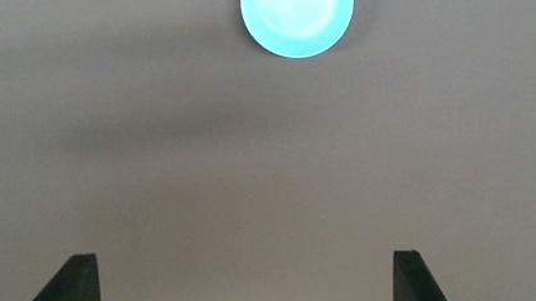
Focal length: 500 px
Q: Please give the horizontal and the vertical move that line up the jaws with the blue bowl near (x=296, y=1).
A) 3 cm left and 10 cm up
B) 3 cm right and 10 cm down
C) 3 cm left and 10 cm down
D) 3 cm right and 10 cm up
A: D) 3 cm right and 10 cm up
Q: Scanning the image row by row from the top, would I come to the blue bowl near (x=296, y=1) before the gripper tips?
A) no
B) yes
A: B) yes
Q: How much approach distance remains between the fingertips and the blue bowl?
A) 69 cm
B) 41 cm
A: B) 41 cm
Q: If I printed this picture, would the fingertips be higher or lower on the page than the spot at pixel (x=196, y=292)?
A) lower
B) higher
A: B) higher
